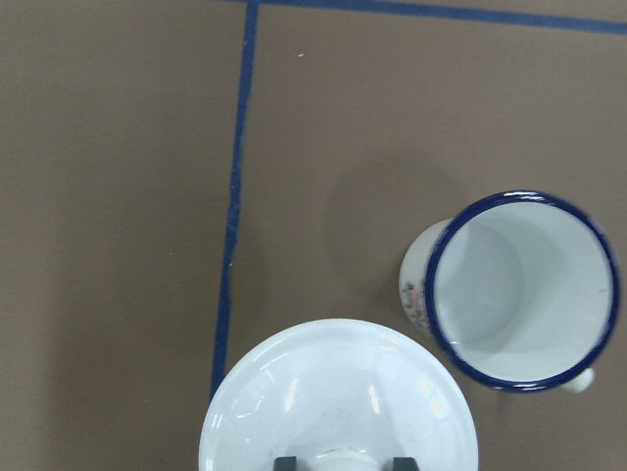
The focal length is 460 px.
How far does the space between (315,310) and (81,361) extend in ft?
0.580

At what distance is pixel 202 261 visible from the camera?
1.118 feet

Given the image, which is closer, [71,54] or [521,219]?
[521,219]

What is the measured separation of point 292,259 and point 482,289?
140 mm

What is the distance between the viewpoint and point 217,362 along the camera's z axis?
33.8cm

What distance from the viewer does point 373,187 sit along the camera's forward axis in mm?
346

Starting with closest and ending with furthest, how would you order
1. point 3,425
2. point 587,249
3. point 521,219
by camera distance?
point 587,249 → point 521,219 → point 3,425

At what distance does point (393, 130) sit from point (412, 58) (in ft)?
0.189

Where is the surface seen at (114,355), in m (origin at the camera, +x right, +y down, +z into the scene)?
(-0.148, 0.087, 0.337)

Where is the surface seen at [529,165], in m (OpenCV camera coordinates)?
(0.165, -0.056, 0.349)

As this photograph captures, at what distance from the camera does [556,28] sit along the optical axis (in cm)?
35.3

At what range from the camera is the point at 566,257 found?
269 mm

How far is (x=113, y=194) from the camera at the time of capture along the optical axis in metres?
0.341

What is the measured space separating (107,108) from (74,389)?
21.0cm

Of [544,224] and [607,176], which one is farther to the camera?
[607,176]

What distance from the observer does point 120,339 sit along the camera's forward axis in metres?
0.338

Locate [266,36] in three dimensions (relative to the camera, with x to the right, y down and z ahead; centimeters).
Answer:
(-3.6, -15.4, 34.8)

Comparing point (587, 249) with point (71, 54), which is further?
point (71, 54)

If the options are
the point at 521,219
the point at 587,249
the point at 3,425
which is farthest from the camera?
the point at 3,425

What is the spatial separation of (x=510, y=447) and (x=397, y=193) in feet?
0.682

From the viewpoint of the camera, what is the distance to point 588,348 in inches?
9.67

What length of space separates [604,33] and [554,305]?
0.746 ft

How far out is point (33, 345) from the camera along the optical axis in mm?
336
